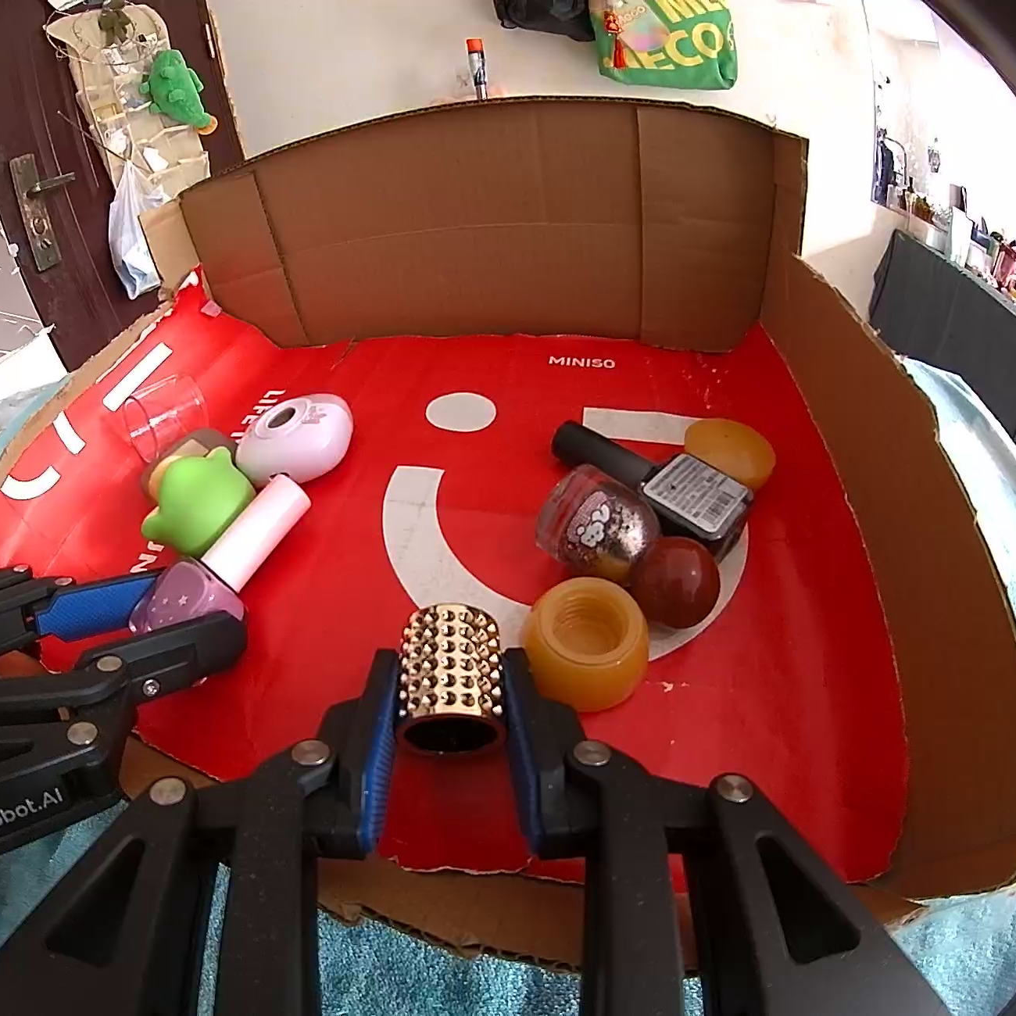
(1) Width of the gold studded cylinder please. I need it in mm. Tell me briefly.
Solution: Just about 23 mm.
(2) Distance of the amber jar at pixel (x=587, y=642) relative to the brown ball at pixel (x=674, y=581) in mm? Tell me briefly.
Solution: About 29 mm apart.
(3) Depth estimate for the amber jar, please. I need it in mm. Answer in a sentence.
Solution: The depth is 117 mm.
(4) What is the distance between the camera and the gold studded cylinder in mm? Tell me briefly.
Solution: Maybe 103 mm.
